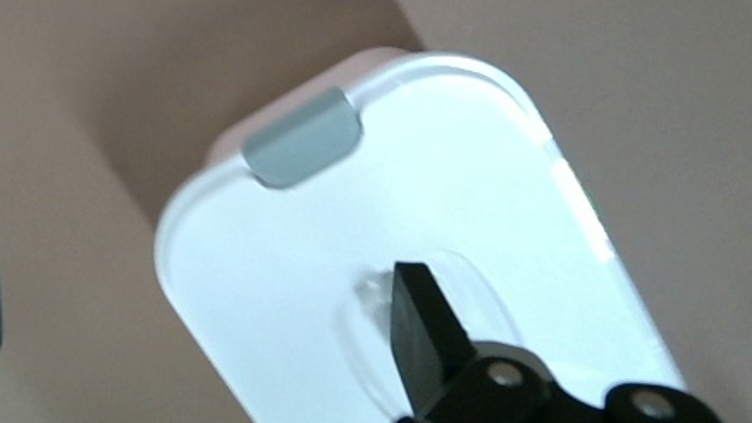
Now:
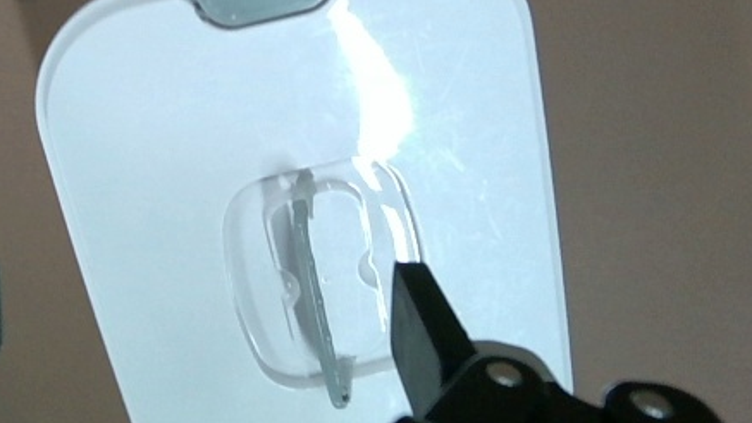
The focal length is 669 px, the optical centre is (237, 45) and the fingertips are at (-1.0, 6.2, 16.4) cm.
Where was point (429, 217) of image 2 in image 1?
[498, 277]
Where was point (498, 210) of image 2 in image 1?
[554, 257]
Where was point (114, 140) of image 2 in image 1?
[229, 294]
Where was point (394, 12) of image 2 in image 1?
[416, 134]
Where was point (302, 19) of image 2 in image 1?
[343, 163]
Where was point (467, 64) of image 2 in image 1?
[489, 155]
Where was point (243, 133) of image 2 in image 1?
[326, 258]
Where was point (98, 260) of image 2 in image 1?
[246, 385]
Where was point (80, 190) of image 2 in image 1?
[215, 338]
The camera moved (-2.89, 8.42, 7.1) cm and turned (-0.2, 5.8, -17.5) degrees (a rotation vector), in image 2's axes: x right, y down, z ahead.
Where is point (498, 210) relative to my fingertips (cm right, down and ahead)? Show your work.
Match in image 1: (554, 257)
Lens distortion: small
With the camera's turn undone = (554, 257) rotated by (0.2, -5.8, 17.5) degrees = (402, 319)
Disparity in y = 319 − 210 = 109 px
Pixels from centre = 319 − 45 = 274 px
Depth = (focal length × move down − pixels from centre × move ahead) ÷ disparity = (669 × 8.42 − 274 × 7.1) ÷ 109 = (5632.98 − 1945.4) ÷ 109 = 3687.58 ÷ 109 = 33.8 cm
Right of the camera = (x − centre x) × depth ÷ focal length = (498 − 237) × 33.8 ÷ 669 = 13.2 cm
Down from the camera = (y − centre y) × depth ÷ focal length = (210 − 45) × 33.8 ÷ 669 = 8.3 cm
From the fingertips = (right, down, depth) − fingertips = (13.2, 8.3, 33.8) − (-1.0, 6.2, 16.4) = (14.2, 2.1, 17.4) cm
Between the fingers? no
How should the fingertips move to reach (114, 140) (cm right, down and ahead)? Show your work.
Match in image 1: (229, 294)
Lens distortion: small
With the camera's turn undone = (229, 294) rotated by (0.2, -5.8, 17.5) degrees = (87, 270)
Disparity in y = 270 − 140 = 130 px
Pixels from centre = 270 − 45 = 225 px
Depth = (focal length × move down − pixels from centre × move ahead) ÷ disparity = (669 × 8.42 − 225 × 7.1) ÷ 130 = (5632.98 − 1597.5) ÷ 130 = 4035.48 ÷ 130 = 31.0 cm
Right of the camera = (x − centre x) × depth ÷ focal length = (114 − 237) × 31.0 ÷ 669 = -5.7 cm
Down from the camera = (y − centre y) × depth ÷ focal length = (140 − 45) × 31.0 ÷ 669 = 4.4 cm
From the fingertips = (right, down, depth) − fingertips = (-5.7, 4.4, 31.0) − (-1.0, 6.2, 16.4) = (-4.7, -1.8, 14.6) cm
Between the fingers? no
